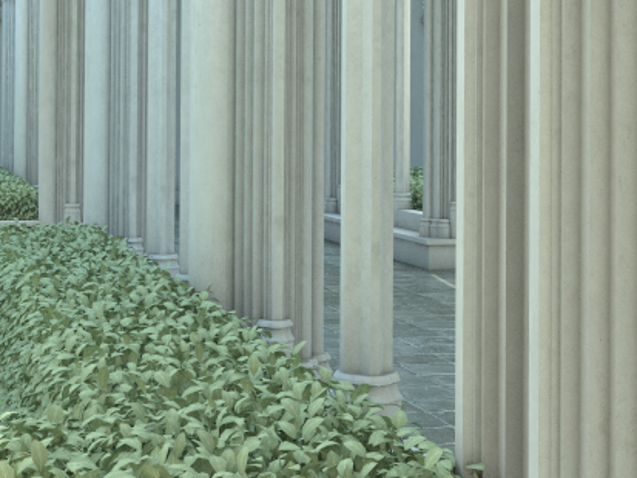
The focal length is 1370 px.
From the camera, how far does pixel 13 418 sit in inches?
288

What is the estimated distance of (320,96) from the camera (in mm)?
6705

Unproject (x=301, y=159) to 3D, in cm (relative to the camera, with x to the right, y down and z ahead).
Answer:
(-8, -38, 658)

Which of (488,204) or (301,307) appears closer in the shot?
(488,204)

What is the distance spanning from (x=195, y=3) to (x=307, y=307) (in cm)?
156

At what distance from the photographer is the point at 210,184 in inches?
257

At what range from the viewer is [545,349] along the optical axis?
2921 mm

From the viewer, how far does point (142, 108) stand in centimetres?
1085

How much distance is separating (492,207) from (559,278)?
42cm

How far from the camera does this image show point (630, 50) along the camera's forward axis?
9.22 ft

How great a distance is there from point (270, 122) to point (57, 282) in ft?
4.28

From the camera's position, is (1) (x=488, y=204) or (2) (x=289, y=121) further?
(2) (x=289, y=121)

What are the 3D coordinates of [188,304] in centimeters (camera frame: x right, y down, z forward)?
(-58, 29, 610)

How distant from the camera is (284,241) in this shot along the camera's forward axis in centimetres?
644

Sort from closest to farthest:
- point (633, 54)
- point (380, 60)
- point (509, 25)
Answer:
point (633, 54), point (509, 25), point (380, 60)

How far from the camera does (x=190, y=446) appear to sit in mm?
3597

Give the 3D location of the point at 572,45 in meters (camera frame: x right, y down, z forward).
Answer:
(0.53, -0.40, 2.85)

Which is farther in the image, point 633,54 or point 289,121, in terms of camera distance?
point 289,121

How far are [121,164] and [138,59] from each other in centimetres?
85

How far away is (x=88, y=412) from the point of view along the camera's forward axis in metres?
3.91

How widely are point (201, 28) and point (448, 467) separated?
11.8 ft

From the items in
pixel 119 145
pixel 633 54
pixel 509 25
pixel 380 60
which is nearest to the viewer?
pixel 633 54

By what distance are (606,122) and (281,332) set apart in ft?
12.2
